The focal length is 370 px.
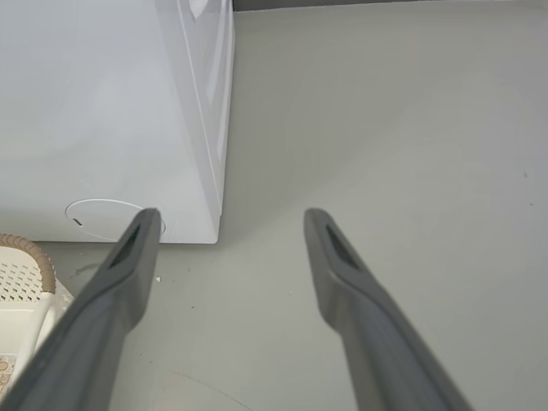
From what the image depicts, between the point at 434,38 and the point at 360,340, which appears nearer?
the point at 360,340

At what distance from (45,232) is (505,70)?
790 millimetres

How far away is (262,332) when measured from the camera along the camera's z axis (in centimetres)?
44.3

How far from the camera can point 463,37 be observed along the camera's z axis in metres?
0.734

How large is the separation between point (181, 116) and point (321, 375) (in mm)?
322

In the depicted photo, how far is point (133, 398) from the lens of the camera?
1.308 feet

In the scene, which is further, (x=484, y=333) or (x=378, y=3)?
(x=378, y=3)

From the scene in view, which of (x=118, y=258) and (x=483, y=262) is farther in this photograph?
(x=483, y=262)

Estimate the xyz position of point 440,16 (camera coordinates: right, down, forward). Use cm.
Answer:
(33.7, -38.4, 77.0)

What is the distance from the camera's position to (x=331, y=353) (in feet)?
1.417

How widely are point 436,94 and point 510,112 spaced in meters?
0.116

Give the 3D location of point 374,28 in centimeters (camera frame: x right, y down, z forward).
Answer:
(20.0, -35.8, 75.5)

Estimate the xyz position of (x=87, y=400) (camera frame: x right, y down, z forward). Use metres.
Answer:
(-0.032, 0.034, 0.059)

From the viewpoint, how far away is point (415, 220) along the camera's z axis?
0.525 m

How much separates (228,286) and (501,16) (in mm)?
766

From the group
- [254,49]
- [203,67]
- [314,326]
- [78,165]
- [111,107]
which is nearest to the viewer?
[111,107]

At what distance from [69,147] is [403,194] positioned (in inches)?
17.38

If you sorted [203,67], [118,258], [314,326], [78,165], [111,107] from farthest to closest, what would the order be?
[314,326], [203,67], [78,165], [111,107], [118,258]

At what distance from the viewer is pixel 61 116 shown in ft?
0.868

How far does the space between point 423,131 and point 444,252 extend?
210 millimetres

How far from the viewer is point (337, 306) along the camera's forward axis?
8.9 centimetres

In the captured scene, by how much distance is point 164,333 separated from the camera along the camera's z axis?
438mm

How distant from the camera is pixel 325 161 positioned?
0.580 metres
